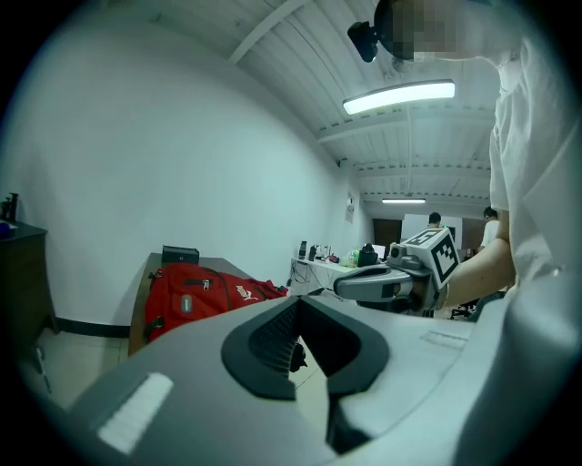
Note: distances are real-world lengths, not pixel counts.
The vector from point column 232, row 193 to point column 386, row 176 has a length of 319.9 cm.
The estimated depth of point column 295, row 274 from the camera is 187.0 cm.
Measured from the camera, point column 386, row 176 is 264.5 cm away.
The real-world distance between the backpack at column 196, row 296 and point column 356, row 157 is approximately 331.0 cm.
